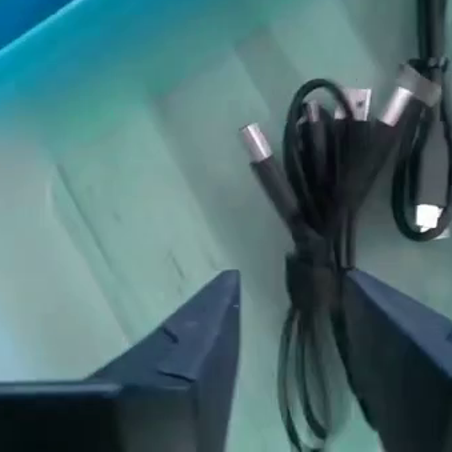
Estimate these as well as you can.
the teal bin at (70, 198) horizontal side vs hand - Left.
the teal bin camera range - 18.6 cm.
